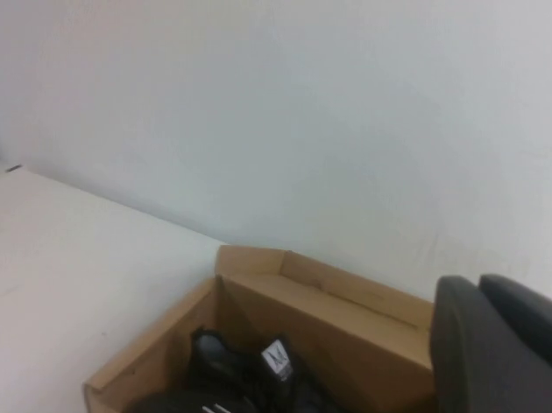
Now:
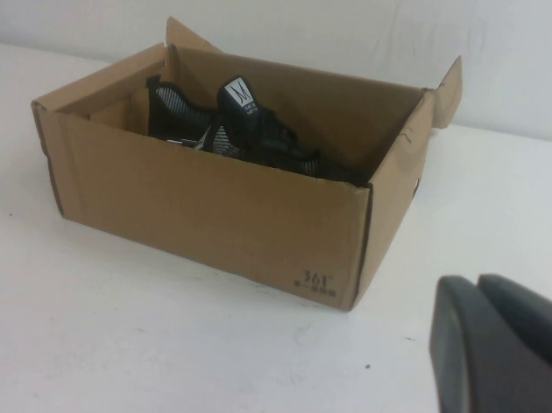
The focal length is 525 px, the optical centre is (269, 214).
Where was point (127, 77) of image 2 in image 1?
[173, 324]
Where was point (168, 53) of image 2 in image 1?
[215, 284]
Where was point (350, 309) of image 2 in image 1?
out of view
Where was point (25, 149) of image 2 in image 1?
[76, 349]
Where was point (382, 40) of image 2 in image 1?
[422, 252]
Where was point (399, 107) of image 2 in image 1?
[432, 386]
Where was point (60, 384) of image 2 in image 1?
out of view
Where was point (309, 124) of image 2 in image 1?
[343, 371]
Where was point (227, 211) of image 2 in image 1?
out of view
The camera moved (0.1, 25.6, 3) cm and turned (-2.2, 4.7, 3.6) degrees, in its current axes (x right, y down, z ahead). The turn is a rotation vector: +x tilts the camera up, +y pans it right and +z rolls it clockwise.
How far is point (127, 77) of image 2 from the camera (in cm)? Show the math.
In image 1: (173, 324)
Lens distortion: small
Corrected for the turn = (173, 324) rotated by (2.2, -4.7, -3.6) degrees = (135, 312)
Disparity in y = 312 − 77 = 235 px
Pixels from centre = 312 − 214 = 98 px
Depth = (focal length × move down − pixels from centre × move ahead) ÷ disparity = (525 × 25.6 − 98 × 3) ÷ 235 = (13440 − 294) ÷ 235 = 13146 ÷ 235 = 55.9 cm
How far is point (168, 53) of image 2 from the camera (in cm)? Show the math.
In image 1: (215, 284)
Lens distortion: small
Corrected for the turn = (215, 284) rotated by (2.2, -4.7, -3.6) degrees = (175, 269)
Disparity in y = 269 − 53 = 216 px
Pixels from centre = 269 − 214 = 55 px
Depth = (focal length × move down − pixels from centre × move ahead) ÷ disparity = (525 × 25.6 − 55 × 3) ÷ 216 = (13440 − 165) ÷ 216 = 13275 ÷ 216 = 61.5 cm
